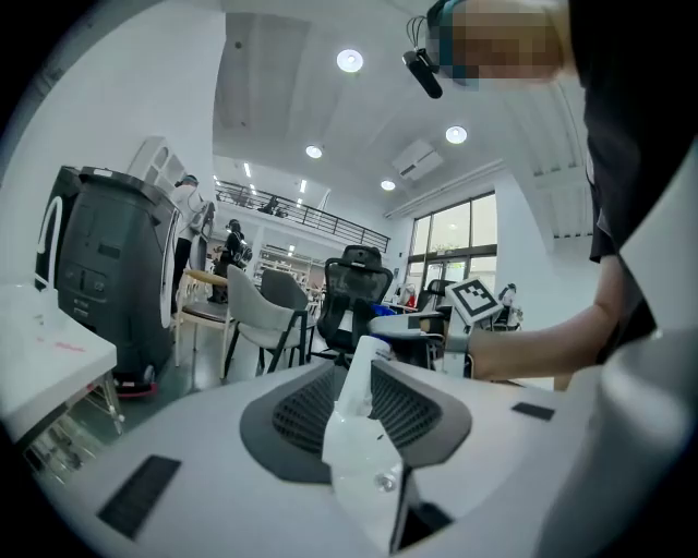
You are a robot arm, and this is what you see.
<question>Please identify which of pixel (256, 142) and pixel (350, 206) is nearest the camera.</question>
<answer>Pixel (256, 142)</answer>
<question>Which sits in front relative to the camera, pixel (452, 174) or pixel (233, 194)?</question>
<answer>Pixel (452, 174)</answer>
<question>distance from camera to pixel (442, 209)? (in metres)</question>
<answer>5.06 metres</answer>
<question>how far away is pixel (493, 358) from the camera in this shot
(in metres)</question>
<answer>0.17 metres</answer>
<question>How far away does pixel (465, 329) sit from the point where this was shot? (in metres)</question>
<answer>0.18 metres</answer>
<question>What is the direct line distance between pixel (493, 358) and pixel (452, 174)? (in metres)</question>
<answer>5.95 metres</answer>
